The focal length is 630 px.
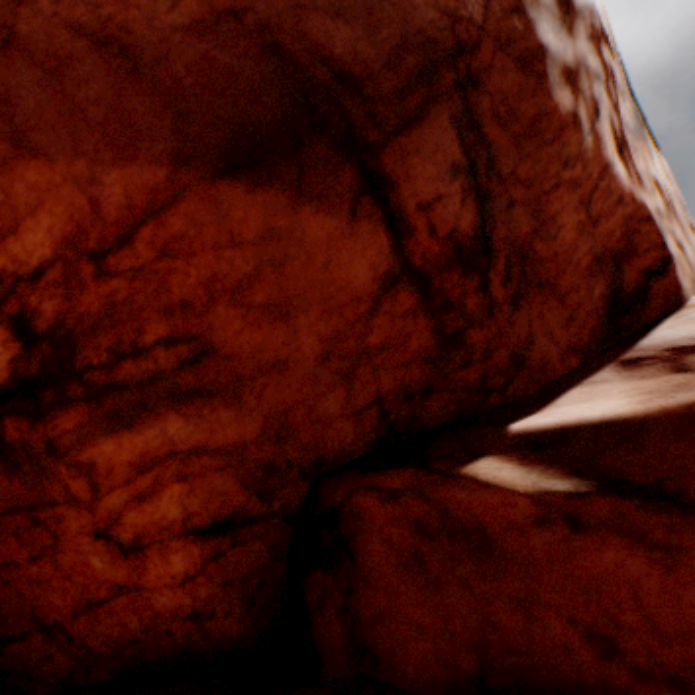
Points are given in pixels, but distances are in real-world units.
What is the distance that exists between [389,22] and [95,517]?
471cm

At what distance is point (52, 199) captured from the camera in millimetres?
4599

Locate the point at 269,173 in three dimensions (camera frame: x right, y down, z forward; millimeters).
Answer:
(-632, -1302, 5089)

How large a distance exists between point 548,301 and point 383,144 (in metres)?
2.49

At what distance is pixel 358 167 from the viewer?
5.43 m

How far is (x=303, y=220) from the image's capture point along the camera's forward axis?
206 inches

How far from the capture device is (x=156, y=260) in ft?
15.5

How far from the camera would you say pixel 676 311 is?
7797 mm

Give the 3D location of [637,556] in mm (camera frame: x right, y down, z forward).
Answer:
(1840, 1379, 4234)

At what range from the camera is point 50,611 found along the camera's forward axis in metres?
5.50

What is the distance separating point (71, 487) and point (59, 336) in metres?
1.30

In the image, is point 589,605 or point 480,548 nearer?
point 589,605

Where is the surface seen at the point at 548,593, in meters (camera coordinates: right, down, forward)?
(1.34, 1.69, 4.31)

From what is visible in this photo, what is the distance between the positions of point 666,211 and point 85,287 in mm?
7212

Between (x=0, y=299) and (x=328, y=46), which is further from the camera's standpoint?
(x=328, y=46)

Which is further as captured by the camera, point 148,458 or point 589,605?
point 148,458

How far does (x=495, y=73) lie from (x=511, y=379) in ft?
8.80

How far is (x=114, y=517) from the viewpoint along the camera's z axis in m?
4.94

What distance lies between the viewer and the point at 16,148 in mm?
4603

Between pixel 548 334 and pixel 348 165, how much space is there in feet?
9.17

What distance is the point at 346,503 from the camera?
17.2 ft

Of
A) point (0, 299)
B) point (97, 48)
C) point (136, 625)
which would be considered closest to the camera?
point (0, 299)

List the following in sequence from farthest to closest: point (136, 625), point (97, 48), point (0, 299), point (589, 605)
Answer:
1. point (136, 625)
2. point (97, 48)
3. point (0, 299)
4. point (589, 605)
